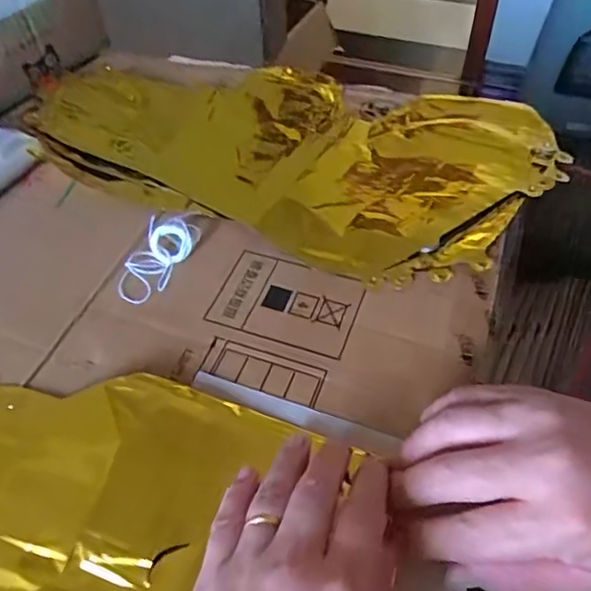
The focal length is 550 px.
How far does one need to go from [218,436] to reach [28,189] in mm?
262

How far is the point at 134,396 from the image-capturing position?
295mm

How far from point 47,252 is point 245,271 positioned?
145mm

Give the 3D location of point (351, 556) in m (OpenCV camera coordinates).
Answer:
(0.022, 0.100, 0.210)

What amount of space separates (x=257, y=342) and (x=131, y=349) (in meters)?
0.08

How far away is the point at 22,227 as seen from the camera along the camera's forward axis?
1.323 ft

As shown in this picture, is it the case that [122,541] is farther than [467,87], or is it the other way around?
[467,87]

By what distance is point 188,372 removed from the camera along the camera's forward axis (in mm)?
320

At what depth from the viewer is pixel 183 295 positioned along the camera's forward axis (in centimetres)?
35.6

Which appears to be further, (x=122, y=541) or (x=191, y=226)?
(x=191, y=226)

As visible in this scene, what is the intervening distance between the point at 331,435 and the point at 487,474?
0.09 m

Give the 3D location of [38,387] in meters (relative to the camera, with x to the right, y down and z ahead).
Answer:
(-0.147, 0.053, 0.315)

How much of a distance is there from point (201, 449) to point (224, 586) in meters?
0.08

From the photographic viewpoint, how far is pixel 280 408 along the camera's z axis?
0.30 metres

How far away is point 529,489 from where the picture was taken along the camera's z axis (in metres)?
0.22

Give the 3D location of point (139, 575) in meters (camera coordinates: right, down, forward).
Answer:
(-0.069, 0.124, 0.242)

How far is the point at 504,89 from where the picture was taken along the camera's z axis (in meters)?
1.92

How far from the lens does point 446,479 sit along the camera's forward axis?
231 mm

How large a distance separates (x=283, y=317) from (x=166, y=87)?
0.30m

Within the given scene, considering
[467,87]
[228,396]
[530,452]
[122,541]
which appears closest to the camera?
[530,452]

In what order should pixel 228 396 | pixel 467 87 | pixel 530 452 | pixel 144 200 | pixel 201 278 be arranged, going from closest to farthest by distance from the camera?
pixel 530 452, pixel 228 396, pixel 201 278, pixel 144 200, pixel 467 87

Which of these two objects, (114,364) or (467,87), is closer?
(114,364)

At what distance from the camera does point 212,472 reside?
27.5cm
